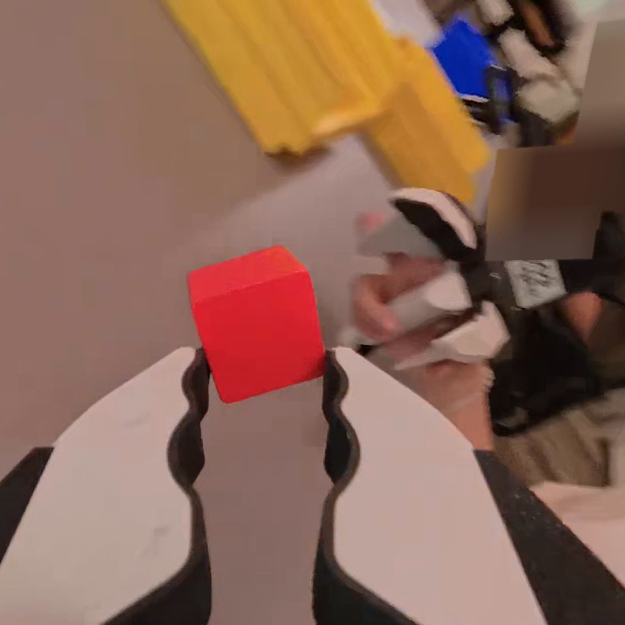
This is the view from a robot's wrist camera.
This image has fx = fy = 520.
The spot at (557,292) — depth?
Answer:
37.8 centimeters
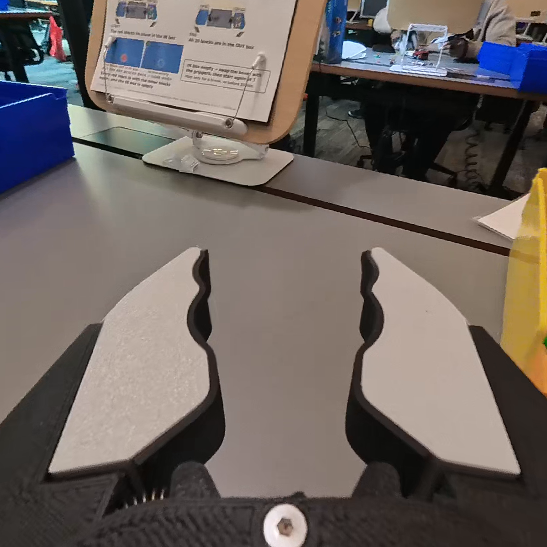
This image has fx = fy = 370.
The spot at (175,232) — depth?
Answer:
44.7 centimeters
